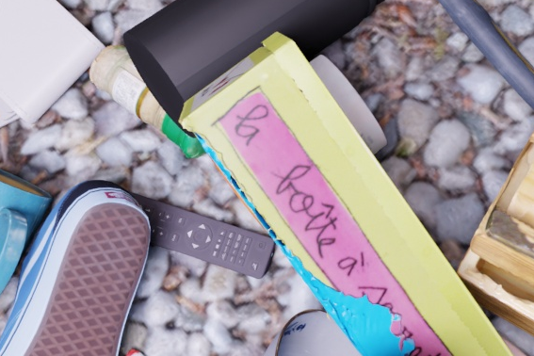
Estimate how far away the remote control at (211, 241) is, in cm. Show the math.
Edges: (137, 201), (274, 245)
Real size parallel to the image plane ~ 10.7 cm
Size in the image = sqrt((274 - 137)**2 + (245 - 201)**2) = 144 px
Focal length ~ 860 px
Distance from the camera = focal length * real size / size in the image = 860 * 10.7 / 144 = 63.9 cm
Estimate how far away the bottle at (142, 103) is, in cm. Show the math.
Edges: (102, 50), (189, 158)
Real size parallel to the image plane ~ 10.6 cm
Size in the image = sqrt((189 - 102)**2 + (158 - 50)**2) = 139 px
Distance from the camera = focal length * real size / size in the image = 860 * 10.6 / 139 = 65.6 cm
